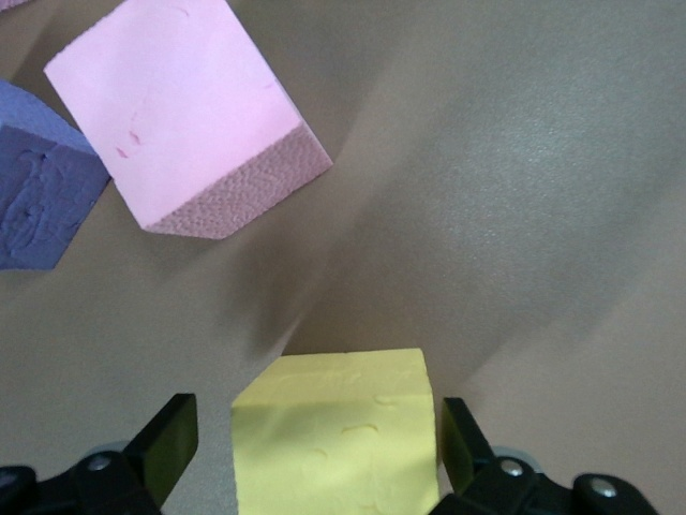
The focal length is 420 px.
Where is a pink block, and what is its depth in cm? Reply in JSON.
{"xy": [200, 140], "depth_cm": 12.6}
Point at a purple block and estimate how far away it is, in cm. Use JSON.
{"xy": [54, 177], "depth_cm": 16.6}
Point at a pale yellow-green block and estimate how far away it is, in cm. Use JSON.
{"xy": [334, 429], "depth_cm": 12.4}
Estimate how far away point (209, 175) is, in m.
0.126
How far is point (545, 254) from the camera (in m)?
0.174
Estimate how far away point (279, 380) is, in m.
0.151
